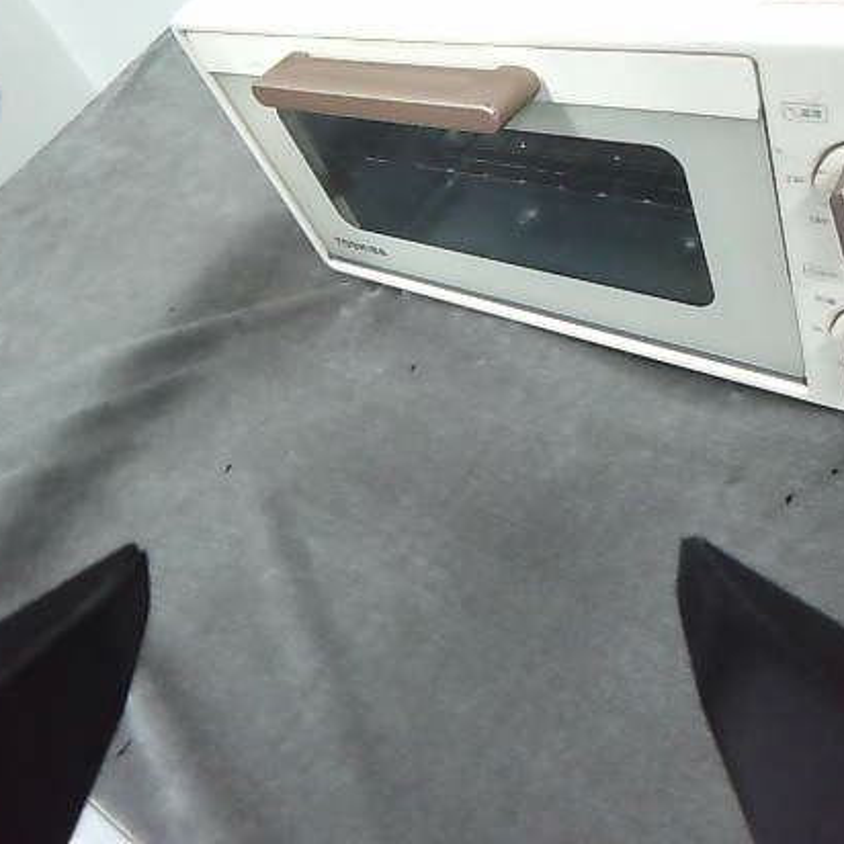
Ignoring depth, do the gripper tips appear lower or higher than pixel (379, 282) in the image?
lower
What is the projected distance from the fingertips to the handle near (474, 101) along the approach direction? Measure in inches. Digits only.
9.0
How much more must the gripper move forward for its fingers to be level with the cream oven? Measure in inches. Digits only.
8.0
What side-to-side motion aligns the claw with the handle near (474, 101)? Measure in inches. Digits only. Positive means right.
+0.8
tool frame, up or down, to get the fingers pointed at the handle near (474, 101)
up
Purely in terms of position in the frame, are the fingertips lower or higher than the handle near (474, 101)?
lower
